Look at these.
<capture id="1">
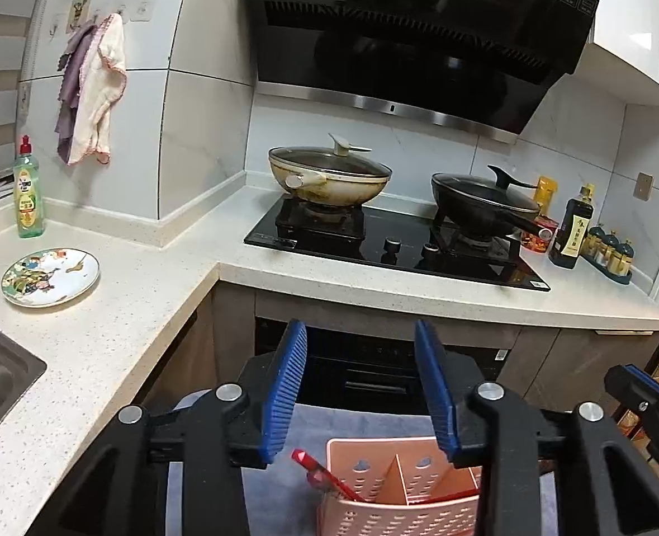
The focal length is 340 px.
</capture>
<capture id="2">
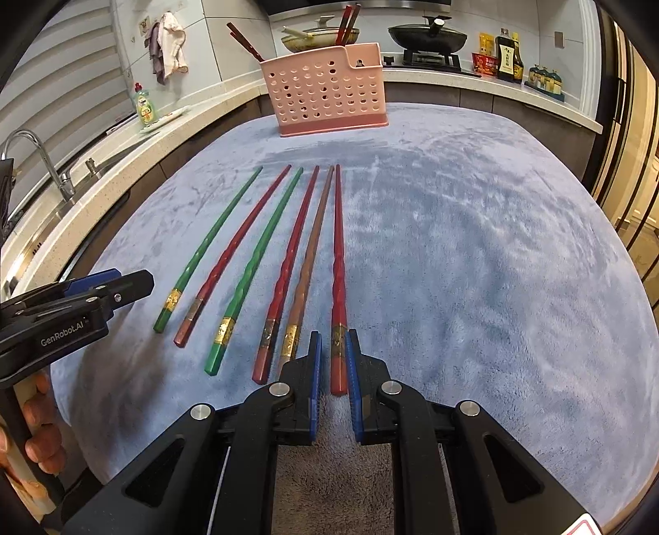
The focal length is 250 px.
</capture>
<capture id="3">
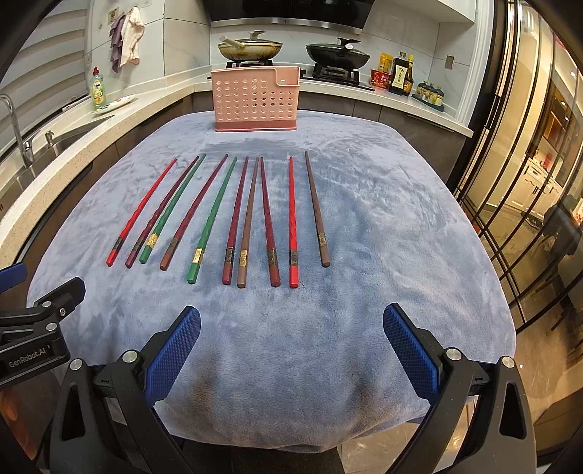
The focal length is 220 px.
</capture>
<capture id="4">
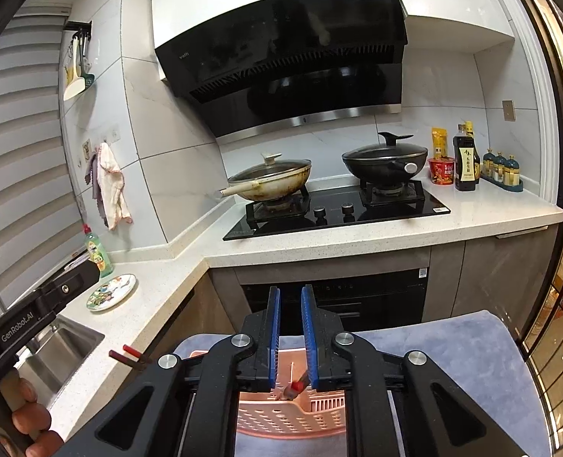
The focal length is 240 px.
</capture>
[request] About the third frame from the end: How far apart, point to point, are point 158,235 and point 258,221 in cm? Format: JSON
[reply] {"estimate_cm": 14.3}
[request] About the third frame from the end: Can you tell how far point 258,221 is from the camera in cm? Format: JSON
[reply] {"estimate_cm": 22.7}
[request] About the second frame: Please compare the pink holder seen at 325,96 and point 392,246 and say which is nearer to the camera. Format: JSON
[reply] {"estimate": "point 392,246"}
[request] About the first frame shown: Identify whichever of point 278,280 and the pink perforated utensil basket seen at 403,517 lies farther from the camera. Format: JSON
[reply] {"estimate": "point 278,280"}
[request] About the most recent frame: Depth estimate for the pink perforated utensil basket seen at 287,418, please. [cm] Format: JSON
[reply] {"estimate_cm": 19.4}
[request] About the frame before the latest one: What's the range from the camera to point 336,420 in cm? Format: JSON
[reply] {"estimate_cm": 12.3}
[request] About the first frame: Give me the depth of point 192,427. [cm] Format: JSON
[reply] {"estimate_cm": 7.0}
